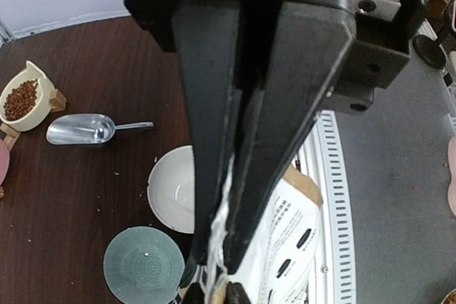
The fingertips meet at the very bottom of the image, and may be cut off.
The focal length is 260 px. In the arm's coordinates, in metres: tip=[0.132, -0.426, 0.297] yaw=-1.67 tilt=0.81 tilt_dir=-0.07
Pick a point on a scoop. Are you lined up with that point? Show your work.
Scoop: at (77, 128)
Spot straight below the gripper: (215, 294)
Error right in the picture ≈ -0.229 m
Error up in the picture ≈ 0.203 m
Picture right, in the arm's axes = (cos(yaw), sin(yaw)) = (cos(-1.67), sin(-1.67)) = (-0.099, -0.995)
Picture up, in the arm's axes = (-sin(yaw), cos(yaw)) = (0.995, -0.099)
Move = error right × picture right + error up × picture up = -0.229 × (-0.099, -0.995) + 0.203 × (0.995, -0.099) = (0.225, 0.208) m
New position = tip + move = (0.132, -0.426) + (0.225, 0.208) = (0.357, -0.218) m
Length of the move = √(0.225² + 0.208²) = 0.306 m
Lined up (within 0.02 m)? 0.306 ≥ 0.02, so no
